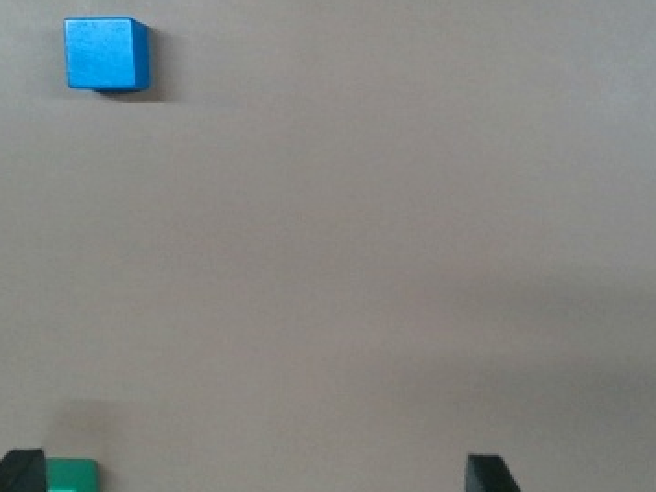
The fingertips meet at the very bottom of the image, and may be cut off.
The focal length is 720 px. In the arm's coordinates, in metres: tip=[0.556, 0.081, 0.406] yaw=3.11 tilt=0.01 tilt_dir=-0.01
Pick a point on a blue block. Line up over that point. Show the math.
Blue block: pixel (107, 48)
Spot straight below the gripper: (299, 227)
Error right in the image: about -0.132 m
Error up in the image: about 0.137 m
Image right, in the arm's axes = (cos(yaw), sin(yaw)) = (cos(3.11), sin(3.11)) = (-1.000, 0.032)
Image up, in the arm's axes = (-sin(yaw), cos(yaw)) = (-0.032, -1.000)
Move = error right * image right + error up * image up = -0.132 * (-1.000, 0.032) + 0.137 * (-0.032, -1.000) = (0.128, -0.141) m
Target = tip + move = (0.556, 0.081) + (0.128, -0.141) = (0.684, -0.060) m
Distance to move = sqrt(0.128^2 + (-0.141)^2) = 0.190 m
Lined up before moving (within 0.02 m)? 0.190 >= 0.02, so no
